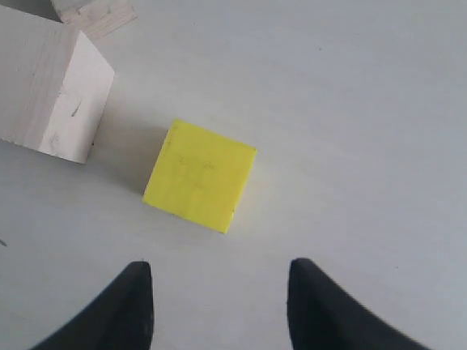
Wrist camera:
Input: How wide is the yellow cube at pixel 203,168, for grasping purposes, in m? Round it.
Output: About 0.06m.
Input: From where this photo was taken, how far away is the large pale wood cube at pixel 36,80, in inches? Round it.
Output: About 10in.
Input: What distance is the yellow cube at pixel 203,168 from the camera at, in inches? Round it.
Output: About 10in.
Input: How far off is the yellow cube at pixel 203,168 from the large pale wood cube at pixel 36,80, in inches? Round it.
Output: About 5in.
